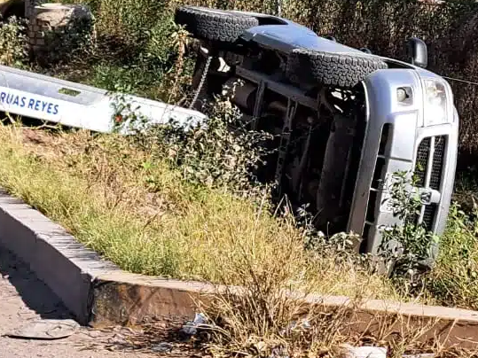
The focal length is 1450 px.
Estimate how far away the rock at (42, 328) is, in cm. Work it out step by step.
Edge pixels: (7, 332), (78, 330)
Actual size ~ 31.9 cm
Size in pixels = sqrt((78 - 7)**2 + (332 - 330)**2) = 71 px
Distance = focal length * actual size / size in pixels = 1450 * 31.9 / 71 = 651.5 cm
